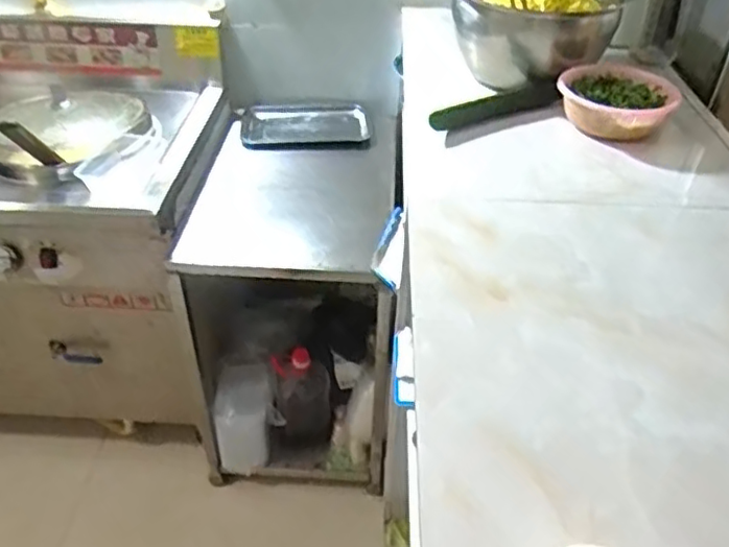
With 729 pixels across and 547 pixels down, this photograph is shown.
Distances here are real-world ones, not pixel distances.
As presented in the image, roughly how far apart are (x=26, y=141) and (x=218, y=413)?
0.66 meters

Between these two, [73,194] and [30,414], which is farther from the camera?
[30,414]

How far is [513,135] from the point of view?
98.8 centimetres

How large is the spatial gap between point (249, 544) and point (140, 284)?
703mm

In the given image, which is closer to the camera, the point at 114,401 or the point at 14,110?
the point at 14,110

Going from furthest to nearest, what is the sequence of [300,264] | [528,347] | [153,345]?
[153,345] → [300,264] → [528,347]

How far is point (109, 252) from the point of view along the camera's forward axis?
1.18 meters

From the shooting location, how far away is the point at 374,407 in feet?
4.64

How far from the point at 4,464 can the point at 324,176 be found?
3.415 feet

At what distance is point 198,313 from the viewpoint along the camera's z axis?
4.596 feet

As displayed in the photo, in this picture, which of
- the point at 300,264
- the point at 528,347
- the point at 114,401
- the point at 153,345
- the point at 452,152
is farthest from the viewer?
the point at 114,401

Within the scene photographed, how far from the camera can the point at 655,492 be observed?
53.1 centimetres

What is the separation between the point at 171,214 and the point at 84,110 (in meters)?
0.28

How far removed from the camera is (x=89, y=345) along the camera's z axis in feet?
4.37

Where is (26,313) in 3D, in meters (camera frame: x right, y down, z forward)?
(-0.667, 0.079, 1.295)

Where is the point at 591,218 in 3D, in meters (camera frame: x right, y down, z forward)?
(0.285, -0.069, 0.825)

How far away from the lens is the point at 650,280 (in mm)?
733

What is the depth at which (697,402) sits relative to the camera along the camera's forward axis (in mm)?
603

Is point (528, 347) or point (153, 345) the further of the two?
point (153, 345)

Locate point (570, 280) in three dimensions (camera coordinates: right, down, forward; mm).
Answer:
(232, 8, 739)

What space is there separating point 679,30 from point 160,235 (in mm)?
999

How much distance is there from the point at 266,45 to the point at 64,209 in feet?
2.31

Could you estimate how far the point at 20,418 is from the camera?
4.939 feet
